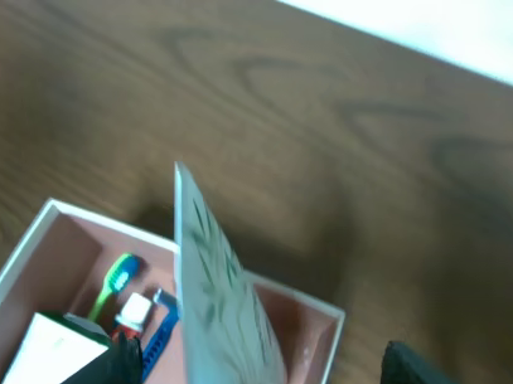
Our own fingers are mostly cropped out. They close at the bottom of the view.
TCP lateral offset to the green toothbrush at (125, 270) (inches) = left: 4
the green toothbrush at (125, 270) along-axis offset from the fingertips (inches) = 8
